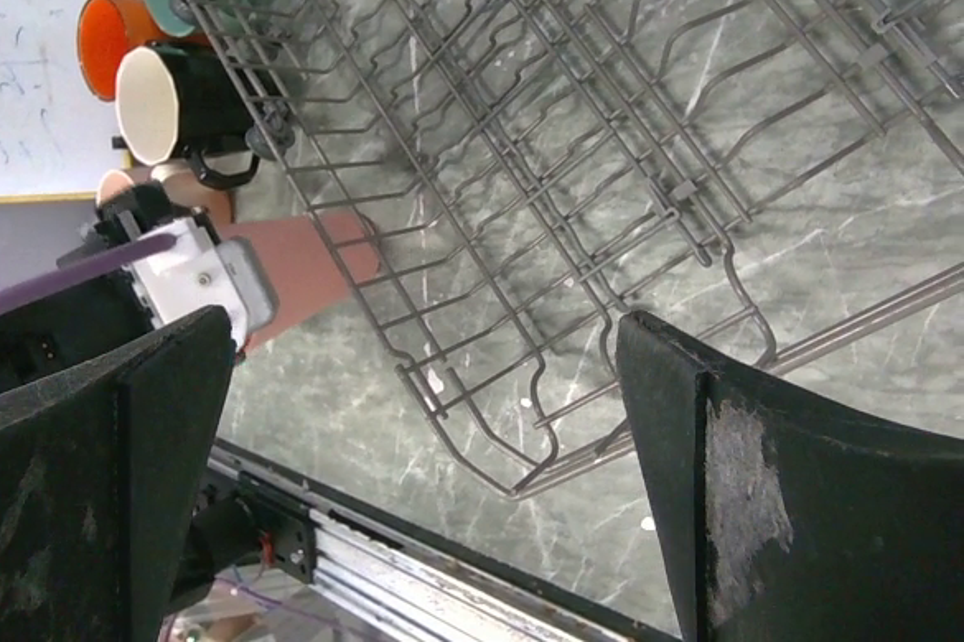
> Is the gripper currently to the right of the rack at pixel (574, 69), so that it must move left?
No
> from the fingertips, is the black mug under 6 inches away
No
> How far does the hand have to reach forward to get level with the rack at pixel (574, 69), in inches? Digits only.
9.5
